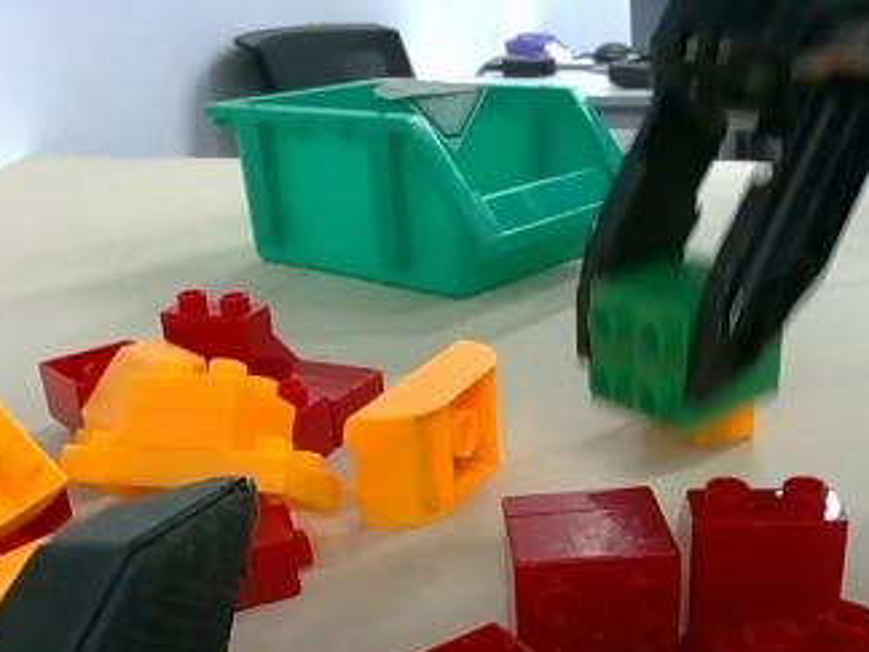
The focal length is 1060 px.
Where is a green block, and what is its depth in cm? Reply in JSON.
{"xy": [642, 315], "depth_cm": 24.8}
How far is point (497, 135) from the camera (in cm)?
53.3
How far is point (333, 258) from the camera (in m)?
0.504
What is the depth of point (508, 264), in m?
0.470
